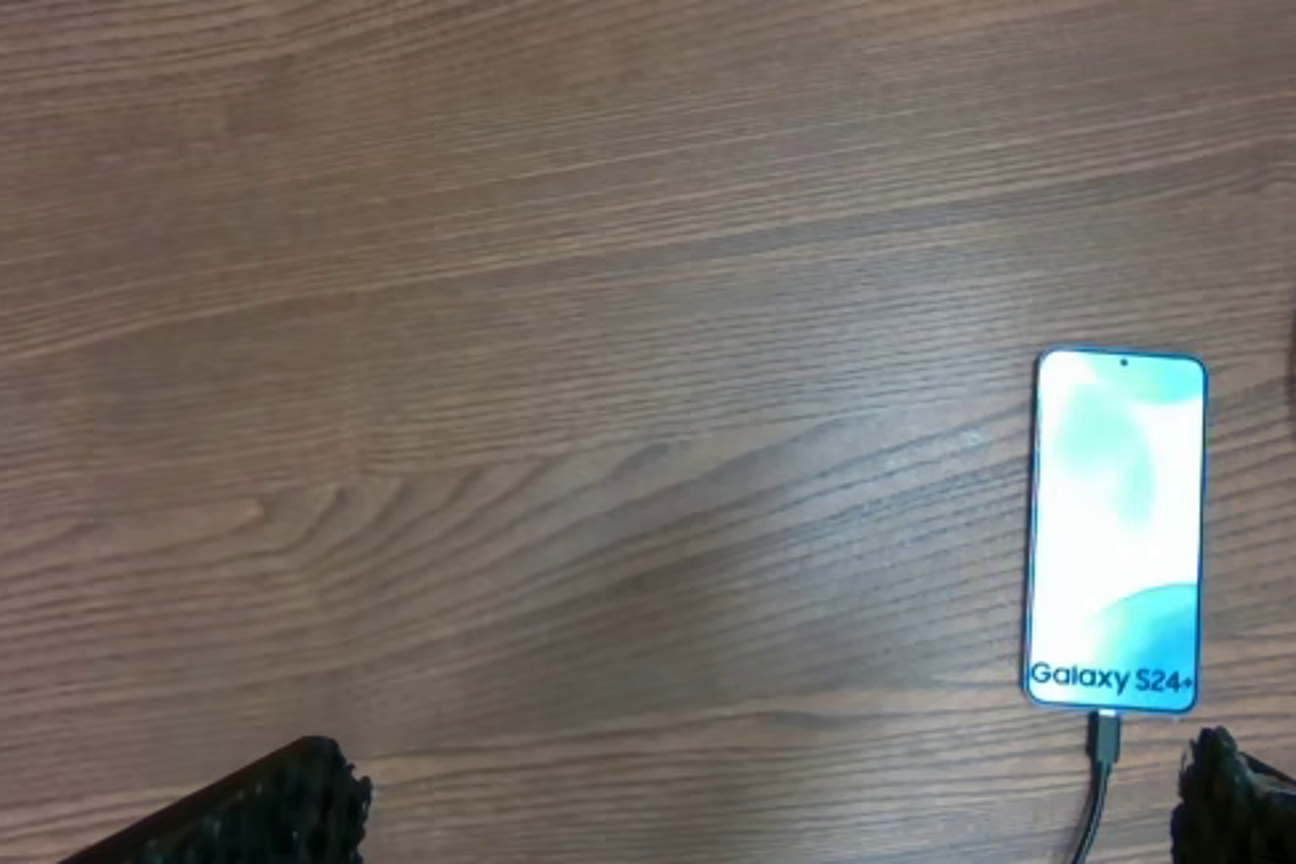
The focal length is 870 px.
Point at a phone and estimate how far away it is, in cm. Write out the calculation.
Position in the image: (1124, 398)
Endpoints: (1111, 707), (1121, 350)
Span in the image = √((1121 − 1111)² + (707 − 350)²) = 357 px
Physical span ≈ 15.8 cm
Depth = focal length × physical span / span in the image = 870 × 15.8 / 357 = 38.5 cm
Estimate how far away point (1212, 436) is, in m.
0.39
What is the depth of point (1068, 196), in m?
0.40
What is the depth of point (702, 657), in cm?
38.6
